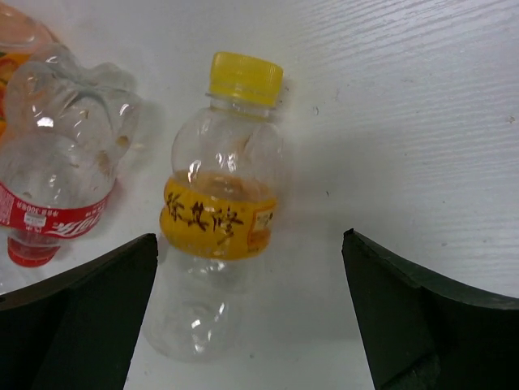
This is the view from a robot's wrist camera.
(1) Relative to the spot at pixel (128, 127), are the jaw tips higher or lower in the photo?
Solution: The jaw tips are lower in the photo.
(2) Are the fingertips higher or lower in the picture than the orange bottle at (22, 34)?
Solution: In the picture, the fingertips appear lower than the orange bottle at (22, 34).
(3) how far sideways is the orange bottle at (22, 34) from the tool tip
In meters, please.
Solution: Best guess: 0.126 meters to the left.
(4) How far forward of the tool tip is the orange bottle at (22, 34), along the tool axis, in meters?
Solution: Looks like 0.100 meters.
